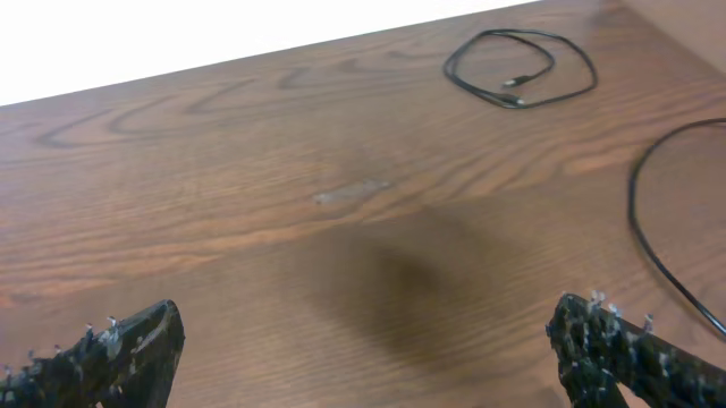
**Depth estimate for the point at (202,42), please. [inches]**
~21.2 inches

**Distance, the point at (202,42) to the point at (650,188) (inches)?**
~23.5 inches

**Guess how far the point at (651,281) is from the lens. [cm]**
~31.9 centimeters

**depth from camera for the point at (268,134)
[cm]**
~46.5 centimeters

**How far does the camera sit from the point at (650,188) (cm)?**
~37.6 centimeters

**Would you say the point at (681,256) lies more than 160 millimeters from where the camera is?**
yes

